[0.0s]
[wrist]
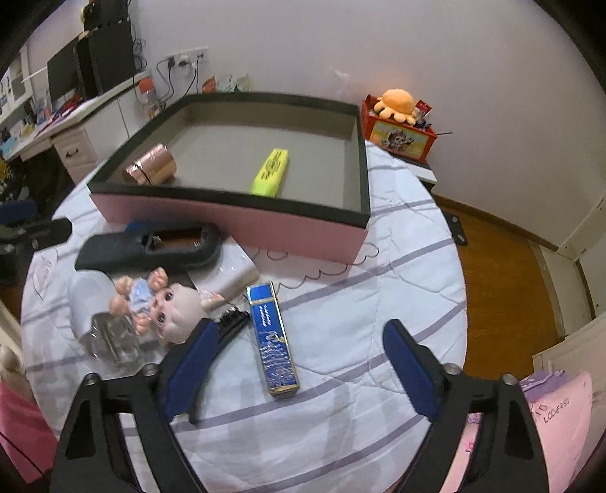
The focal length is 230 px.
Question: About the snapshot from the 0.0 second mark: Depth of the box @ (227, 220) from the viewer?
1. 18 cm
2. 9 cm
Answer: 1.

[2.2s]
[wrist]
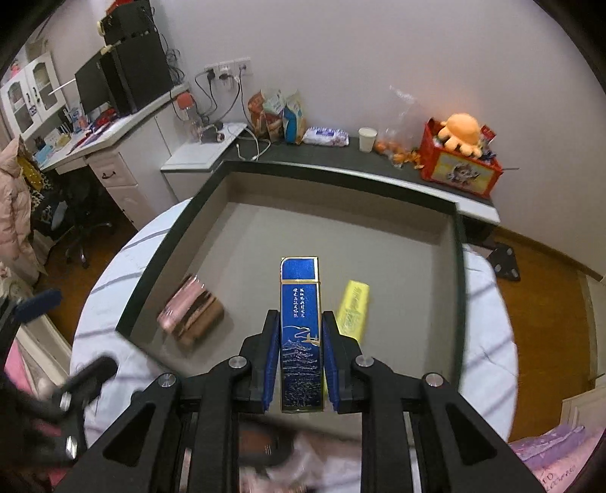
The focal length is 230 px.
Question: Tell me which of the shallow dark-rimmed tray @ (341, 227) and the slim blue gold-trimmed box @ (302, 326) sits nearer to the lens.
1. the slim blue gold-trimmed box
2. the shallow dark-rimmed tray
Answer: 1.

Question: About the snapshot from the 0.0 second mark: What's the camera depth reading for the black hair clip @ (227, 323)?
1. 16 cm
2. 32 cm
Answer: 1.

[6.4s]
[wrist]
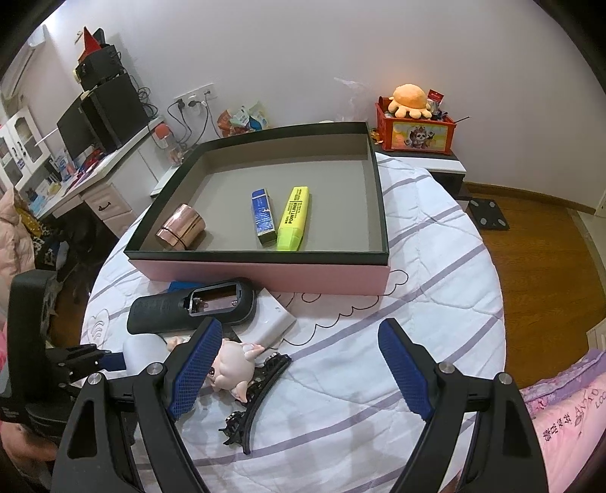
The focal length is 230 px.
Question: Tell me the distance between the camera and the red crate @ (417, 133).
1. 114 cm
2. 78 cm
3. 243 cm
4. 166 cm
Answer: 2.

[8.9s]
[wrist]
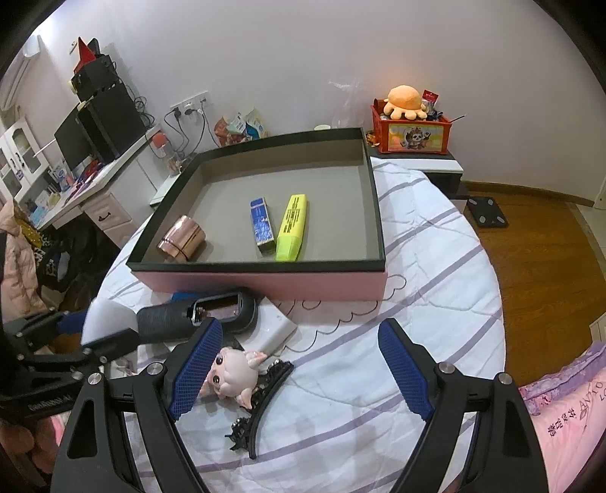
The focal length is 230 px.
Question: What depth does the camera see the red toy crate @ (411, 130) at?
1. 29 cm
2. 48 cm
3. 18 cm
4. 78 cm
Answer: 4.

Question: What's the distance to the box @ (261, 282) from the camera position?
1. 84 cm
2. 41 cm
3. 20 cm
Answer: 3.

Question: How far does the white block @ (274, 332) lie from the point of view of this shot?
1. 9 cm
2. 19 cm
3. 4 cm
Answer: 2.

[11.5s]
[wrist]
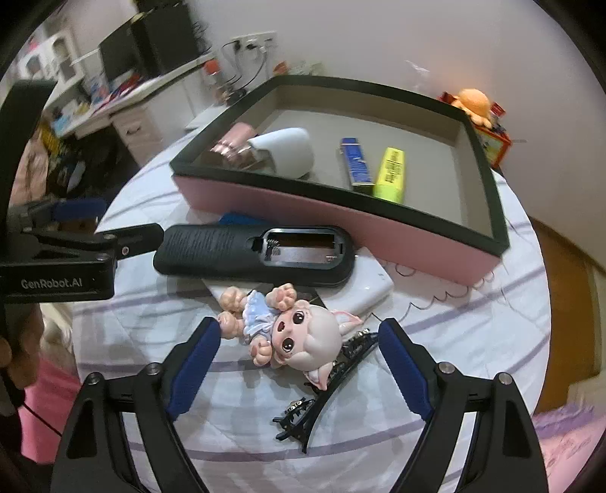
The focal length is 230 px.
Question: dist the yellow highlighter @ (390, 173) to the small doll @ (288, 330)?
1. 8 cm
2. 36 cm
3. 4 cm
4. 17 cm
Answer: 4.

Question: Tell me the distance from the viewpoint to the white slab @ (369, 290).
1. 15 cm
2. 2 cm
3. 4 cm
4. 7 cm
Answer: 1.

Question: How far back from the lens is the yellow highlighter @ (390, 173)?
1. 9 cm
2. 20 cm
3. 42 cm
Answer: 2.

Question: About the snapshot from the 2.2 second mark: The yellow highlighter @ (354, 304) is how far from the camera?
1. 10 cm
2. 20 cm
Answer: 2.

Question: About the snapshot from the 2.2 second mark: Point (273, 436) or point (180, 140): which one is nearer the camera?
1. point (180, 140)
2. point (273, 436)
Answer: 2.

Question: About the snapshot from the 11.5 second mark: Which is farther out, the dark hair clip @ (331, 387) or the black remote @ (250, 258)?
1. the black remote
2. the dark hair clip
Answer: 1.

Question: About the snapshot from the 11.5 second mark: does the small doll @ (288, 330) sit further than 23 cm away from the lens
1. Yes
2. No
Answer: 2.

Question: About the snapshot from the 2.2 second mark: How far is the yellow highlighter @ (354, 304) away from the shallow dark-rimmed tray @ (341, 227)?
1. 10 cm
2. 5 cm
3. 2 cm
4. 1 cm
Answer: 1.

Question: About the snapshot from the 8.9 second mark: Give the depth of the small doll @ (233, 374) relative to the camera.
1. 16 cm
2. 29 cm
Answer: 1.

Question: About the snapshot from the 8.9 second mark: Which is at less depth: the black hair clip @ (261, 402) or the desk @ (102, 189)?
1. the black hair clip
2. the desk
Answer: 1.

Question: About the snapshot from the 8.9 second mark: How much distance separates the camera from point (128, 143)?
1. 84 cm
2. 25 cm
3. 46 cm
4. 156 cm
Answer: 1.

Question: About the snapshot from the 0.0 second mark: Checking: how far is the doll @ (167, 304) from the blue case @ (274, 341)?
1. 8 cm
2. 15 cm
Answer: 1.

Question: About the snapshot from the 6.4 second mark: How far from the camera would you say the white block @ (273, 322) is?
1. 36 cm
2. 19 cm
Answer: 2.

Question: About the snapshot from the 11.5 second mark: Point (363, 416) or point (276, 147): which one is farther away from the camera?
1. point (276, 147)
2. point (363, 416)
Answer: 1.

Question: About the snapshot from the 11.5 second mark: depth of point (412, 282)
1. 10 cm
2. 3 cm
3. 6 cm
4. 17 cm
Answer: 4.

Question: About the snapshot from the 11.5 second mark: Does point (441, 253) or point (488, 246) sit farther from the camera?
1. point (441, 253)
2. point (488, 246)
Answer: 1.

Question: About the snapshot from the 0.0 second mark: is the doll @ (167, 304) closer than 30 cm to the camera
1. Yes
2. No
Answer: 1.

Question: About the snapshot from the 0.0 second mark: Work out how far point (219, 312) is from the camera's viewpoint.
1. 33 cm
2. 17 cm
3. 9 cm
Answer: 2.

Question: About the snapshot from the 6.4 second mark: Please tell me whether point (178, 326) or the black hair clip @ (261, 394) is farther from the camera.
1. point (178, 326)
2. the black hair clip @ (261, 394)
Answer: 1.

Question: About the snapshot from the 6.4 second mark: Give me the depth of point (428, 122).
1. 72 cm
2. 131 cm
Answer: 1.

